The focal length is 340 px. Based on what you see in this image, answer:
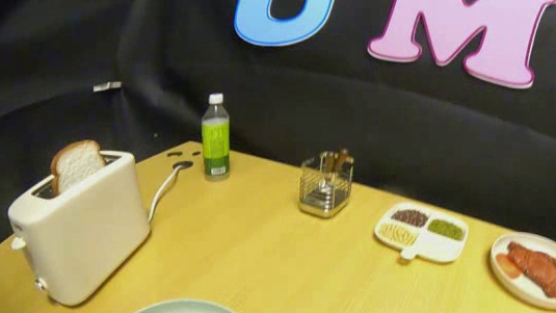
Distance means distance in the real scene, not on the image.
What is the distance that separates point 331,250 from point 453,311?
0.223 meters

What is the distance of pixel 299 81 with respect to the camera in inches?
32.18

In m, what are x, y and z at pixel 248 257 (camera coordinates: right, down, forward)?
(-0.050, 0.170, 0.507)

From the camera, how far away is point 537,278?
36.9 cm

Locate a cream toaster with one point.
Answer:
[79, 238]

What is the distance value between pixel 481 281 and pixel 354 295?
7.95 inches

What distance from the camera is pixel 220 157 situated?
2.520 ft

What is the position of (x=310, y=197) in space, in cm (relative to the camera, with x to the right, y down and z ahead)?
(6.0, 8.6, 63.1)

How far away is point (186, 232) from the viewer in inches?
22.88

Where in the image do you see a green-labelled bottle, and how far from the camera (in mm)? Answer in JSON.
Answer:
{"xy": [216, 138], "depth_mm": 751}

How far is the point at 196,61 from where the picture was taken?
0.985m

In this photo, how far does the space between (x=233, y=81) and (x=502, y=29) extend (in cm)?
66.4

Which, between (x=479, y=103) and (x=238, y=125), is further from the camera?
(x=238, y=125)

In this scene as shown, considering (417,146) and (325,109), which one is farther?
(325,109)

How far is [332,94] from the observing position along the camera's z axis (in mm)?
780

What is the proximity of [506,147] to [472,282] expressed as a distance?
359 millimetres

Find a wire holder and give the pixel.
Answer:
(327, 184)

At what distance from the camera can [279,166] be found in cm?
85.6

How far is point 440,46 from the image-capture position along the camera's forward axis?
617mm

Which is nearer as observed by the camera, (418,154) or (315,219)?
(315,219)
